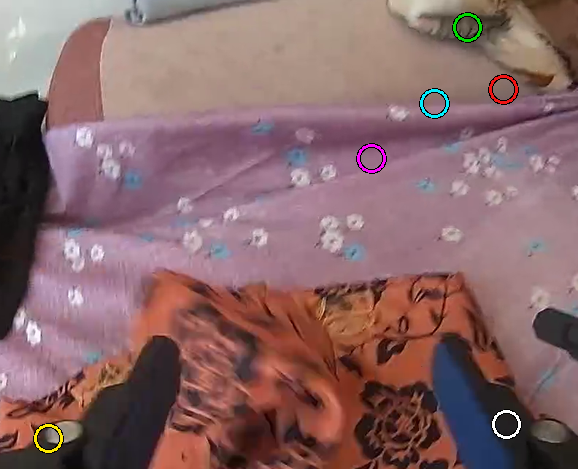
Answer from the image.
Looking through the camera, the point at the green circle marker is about 53.5 centimetres away.
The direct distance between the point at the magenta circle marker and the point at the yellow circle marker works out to 52.0 centimetres.
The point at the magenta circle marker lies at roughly 55.2 centimetres from the camera.
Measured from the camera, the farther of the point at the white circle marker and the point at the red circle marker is the point at the red circle marker.
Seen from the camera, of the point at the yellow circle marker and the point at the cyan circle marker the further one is the point at the cyan circle marker.
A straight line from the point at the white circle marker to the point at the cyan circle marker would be 54.0 centimetres long.
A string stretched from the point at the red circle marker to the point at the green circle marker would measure 10.7 centimetres.
